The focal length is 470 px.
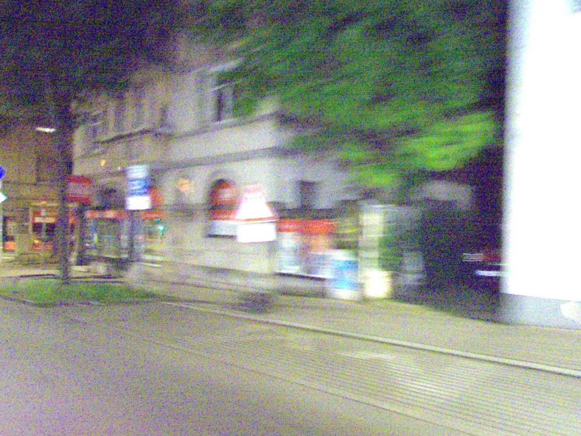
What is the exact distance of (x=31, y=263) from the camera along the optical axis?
2737 centimetres

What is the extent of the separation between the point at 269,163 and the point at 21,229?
80.3 ft

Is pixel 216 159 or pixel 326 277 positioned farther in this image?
pixel 216 159

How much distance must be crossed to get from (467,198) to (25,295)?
1367 centimetres

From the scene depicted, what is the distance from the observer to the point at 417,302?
968 cm

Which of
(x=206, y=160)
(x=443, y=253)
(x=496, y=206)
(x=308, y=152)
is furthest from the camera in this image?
(x=496, y=206)

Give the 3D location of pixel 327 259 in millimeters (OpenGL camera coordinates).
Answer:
(867, -925, -10721)

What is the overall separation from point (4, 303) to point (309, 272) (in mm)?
7577

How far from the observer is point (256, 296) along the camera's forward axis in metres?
11.5

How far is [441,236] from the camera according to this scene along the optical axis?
11.4m

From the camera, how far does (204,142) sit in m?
13.8

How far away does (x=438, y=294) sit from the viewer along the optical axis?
10.8 m

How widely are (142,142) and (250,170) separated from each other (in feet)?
15.5

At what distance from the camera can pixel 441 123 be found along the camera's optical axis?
8170 mm

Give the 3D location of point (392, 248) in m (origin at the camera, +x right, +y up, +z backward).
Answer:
(2.19, -0.63, -9.87)

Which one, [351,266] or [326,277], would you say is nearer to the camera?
[351,266]

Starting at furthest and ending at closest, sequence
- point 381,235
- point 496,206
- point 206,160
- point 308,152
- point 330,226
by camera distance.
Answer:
point 496,206 > point 206,160 > point 308,152 > point 330,226 > point 381,235

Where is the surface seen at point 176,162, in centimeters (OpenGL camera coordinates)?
(-349, 167, -1478)

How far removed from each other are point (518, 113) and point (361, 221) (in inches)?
144

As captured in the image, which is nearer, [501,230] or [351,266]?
[351,266]

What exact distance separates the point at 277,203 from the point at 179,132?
4.96m

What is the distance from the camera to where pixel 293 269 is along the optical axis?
11.4 meters

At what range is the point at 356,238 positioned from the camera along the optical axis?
32.3 feet
